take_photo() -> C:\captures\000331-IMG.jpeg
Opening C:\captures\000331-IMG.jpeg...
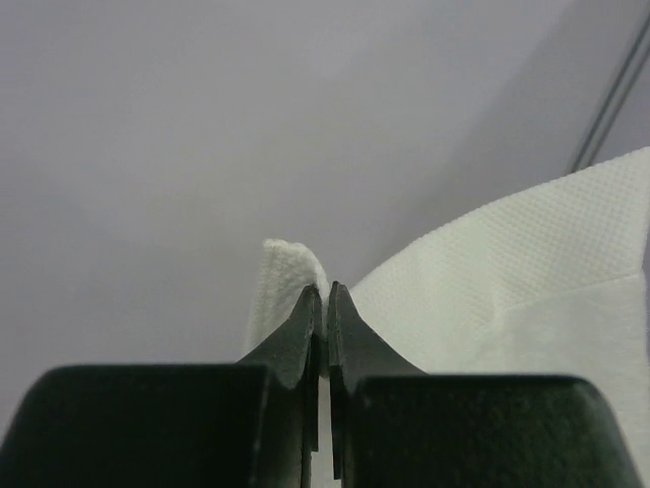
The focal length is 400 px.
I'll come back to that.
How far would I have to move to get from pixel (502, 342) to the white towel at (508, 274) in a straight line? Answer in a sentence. The straight-line distance between pixel (502, 342) and the white towel at (508, 274) is 1.8 in.
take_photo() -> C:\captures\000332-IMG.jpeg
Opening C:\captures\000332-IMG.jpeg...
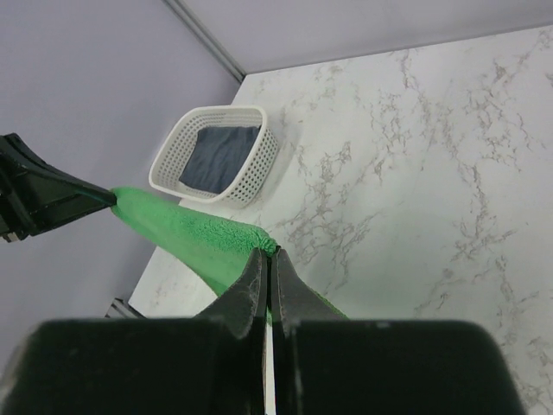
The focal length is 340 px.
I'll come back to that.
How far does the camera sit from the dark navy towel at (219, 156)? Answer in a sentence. The distance from the camera to the dark navy towel at (219, 156) is 33.2 in.
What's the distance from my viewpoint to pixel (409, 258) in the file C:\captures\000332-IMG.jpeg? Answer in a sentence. From where the picture was taken, pixel (409, 258) in the file C:\captures\000332-IMG.jpeg is about 19.0 in away.
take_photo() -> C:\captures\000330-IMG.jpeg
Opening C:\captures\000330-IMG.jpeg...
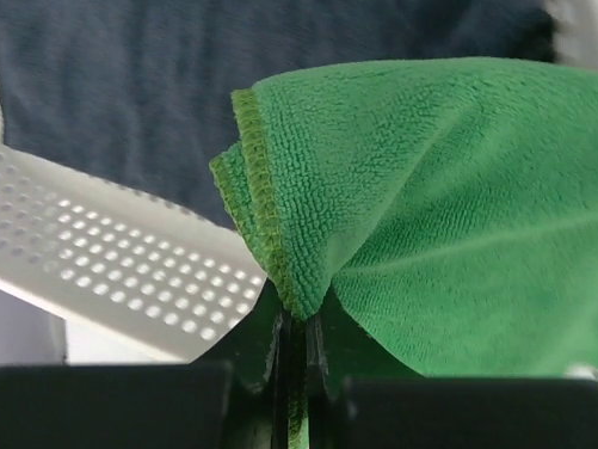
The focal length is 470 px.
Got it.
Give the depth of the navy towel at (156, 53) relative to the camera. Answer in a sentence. Measured from the camera, the navy towel at (156, 53) is 9.8 in away.
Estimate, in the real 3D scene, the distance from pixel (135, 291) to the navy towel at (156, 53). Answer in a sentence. The actual distance between pixel (135, 291) and the navy towel at (156, 53) is close to 5.4 in.
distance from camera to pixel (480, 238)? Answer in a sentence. The depth of pixel (480, 238) is 5.5 in.
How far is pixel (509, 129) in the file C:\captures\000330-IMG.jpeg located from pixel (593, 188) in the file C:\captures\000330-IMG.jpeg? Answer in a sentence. As the crow flies, pixel (509, 129) in the file C:\captures\000330-IMG.jpeg to pixel (593, 188) in the file C:\captures\000330-IMG.jpeg is 1.4 in.
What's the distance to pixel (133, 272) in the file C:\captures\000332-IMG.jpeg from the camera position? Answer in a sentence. Pixel (133, 272) in the file C:\captures\000332-IMG.jpeg appears at a camera distance of 35.4 in.
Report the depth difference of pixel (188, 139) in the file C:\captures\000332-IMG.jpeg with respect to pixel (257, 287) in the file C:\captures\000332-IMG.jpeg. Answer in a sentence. Pixel (188, 139) in the file C:\captures\000332-IMG.jpeg is more remote from the camera than pixel (257, 287) in the file C:\captures\000332-IMG.jpeg by 32.1 in.
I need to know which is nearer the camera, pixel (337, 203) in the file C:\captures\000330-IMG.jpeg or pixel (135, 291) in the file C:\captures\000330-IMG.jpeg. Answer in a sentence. Checking pixel (337, 203) in the file C:\captures\000330-IMG.jpeg against pixel (135, 291) in the file C:\captures\000330-IMG.jpeg, the one with less depth is pixel (337, 203) in the file C:\captures\000330-IMG.jpeg.
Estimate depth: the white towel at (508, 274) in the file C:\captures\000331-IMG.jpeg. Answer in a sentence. The white towel at (508, 274) in the file C:\captures\000331-IMG.jpeg is at a depth of 9.8 in.
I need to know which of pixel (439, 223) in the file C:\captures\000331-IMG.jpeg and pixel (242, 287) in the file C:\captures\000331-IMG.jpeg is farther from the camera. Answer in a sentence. Of pixel (439, 223) in the file C:\captures\000331-IMG.jpeg and pixel (242, 287) in the file C:\captures\000331-IMG.jpeg, the more remote from the camera is pixel (439, 223) in the file C:\captures\000331-IMG.jpeg.
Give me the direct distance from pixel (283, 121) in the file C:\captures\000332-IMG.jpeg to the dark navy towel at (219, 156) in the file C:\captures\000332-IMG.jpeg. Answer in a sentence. The actual distance between pixel (283, 121) in the file C:\captures\000332-IMG.jpeg and the dark navy towel at (219, 156) in the file C:\captures\000332-IMG.jpeg is close to 7.3 in.
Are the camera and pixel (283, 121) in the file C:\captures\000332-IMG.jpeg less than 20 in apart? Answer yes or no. No
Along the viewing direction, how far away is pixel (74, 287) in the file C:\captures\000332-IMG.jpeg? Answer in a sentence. Measured from the camera, pixel (74, 287) in the file C:\captures\000332-IMG.jpeg is 31.4 in away.
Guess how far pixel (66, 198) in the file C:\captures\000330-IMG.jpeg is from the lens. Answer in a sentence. Pixel (66, 198) in the file C:\captures\000330-IMG.jpeg is at a depth of 12.5 in.
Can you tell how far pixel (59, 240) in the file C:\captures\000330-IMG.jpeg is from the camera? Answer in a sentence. From the look of it, pixel (59, 240) in the file C:\captures\000330-IMG.jpeg is 11.6 in from the camera.
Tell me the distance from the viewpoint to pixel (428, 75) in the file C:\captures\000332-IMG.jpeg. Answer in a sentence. Pixel (428, 75) in the file C:\captures\000332-IMG.jpeg is at a depth of 23.9 in.
